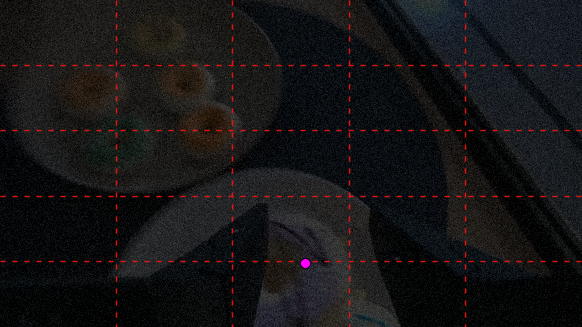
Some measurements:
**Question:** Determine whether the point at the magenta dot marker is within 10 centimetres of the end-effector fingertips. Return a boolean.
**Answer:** True

